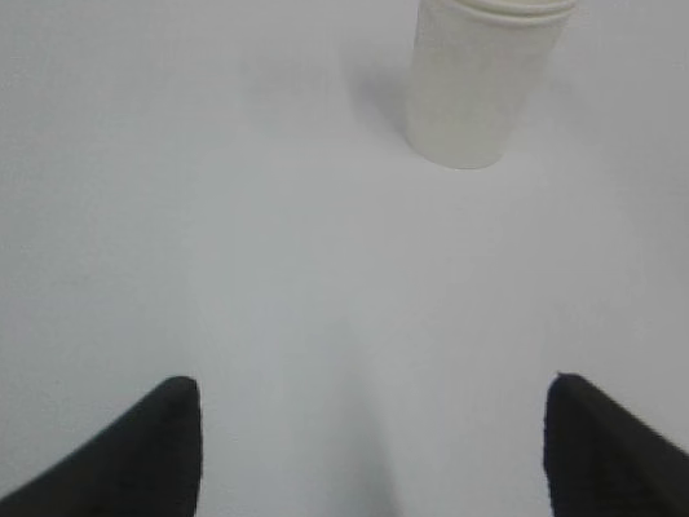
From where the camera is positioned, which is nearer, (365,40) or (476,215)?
(476,215)

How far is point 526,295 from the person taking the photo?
255 millimetres

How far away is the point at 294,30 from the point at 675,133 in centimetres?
22.4

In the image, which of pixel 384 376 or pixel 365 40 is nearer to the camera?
pixel 384 376

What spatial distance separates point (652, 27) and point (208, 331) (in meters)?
0.39

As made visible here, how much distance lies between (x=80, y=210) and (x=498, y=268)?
170 millimetres

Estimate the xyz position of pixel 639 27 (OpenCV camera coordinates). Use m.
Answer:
(0.205, -0.160, 0.439)

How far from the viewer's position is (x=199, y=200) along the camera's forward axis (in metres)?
0.27

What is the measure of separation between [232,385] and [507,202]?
6.12 inches

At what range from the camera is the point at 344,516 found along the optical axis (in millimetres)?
187

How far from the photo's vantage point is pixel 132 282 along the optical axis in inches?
9.23

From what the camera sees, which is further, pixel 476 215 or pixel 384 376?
pixel 476 215

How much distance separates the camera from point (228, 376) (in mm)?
213

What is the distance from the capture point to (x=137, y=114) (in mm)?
301

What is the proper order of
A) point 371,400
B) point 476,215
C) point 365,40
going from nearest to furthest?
point 371,400 < point 476,215 < point 365,40

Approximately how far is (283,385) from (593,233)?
16.1 centimetres

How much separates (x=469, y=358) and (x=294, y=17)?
250mm

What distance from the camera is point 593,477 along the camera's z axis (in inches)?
3.78

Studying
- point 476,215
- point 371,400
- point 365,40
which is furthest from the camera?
point 365,40

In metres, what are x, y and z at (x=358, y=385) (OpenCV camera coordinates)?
(0.005, 0.043, 0.217)

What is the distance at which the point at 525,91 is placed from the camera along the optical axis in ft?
0.91

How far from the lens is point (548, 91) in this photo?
0.37m

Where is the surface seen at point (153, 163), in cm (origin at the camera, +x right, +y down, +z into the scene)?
(-8.3, -4.1, 28.0)
